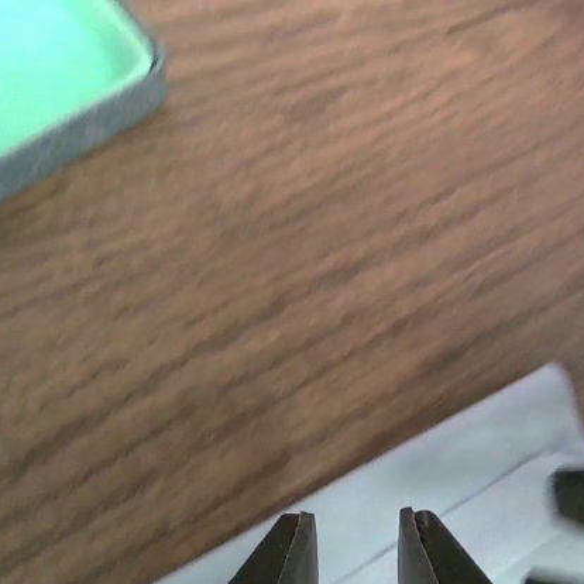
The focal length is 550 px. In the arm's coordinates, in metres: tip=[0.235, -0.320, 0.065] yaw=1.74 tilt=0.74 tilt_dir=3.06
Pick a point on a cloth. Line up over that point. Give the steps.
Cloth: at (463, 466)
Where the gripper would land: (313, 529)
Gap right in the image ≈ 0.043 m
Gap up in the image ≈ 0.017 m
Image right, in the arm's axes = (cos(yaw), sin(yaw)) = (cos(1.74), sin(1.74)) = (-0.168, 0.986)
Image up, in the arm's axes = (-sin(yaw), cos(yaw)) = (-0.986, -0.168)
Move = gap right × image right + gap up × image up = 0.043 × (-0.168, 0.986) + 0.017 × (-0.986, -0.168) = (-0.024, 0.040) m
Target = tip + move = (0.235, -0.320) + (-0.024, 0.040) = (0.211, -0.280) m
Length of the move = √((-0.024)² + 0.040²) = 0.047 m
Lined up to begin with (within 0.02 m)? 0.047 ≥ 0.02, so no
